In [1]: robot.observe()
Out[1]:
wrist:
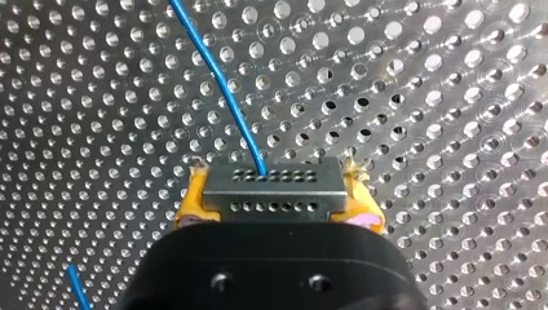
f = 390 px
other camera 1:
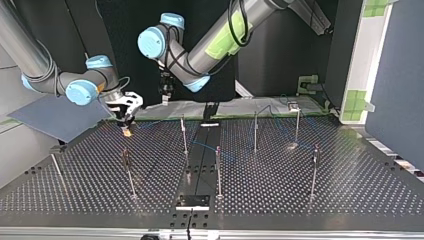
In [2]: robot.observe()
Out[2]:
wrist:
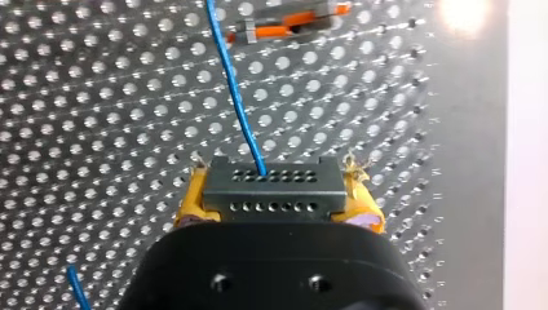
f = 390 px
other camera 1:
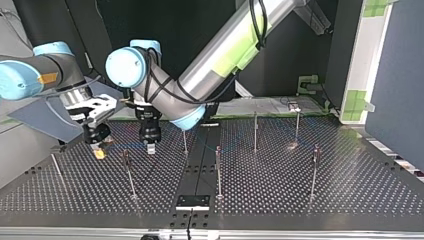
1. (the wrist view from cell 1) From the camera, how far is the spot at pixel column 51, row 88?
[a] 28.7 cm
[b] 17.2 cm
a
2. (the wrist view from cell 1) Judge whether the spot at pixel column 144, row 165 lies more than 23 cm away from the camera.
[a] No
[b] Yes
b
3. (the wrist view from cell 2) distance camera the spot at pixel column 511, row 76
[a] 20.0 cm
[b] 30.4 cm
b
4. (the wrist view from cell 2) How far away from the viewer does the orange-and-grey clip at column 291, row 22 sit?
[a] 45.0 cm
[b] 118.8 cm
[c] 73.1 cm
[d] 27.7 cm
d
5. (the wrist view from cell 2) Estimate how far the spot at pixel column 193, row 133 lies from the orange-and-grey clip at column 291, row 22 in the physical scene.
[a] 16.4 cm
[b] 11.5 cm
b
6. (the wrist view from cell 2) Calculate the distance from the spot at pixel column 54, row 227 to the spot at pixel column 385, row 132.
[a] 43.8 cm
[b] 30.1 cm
b
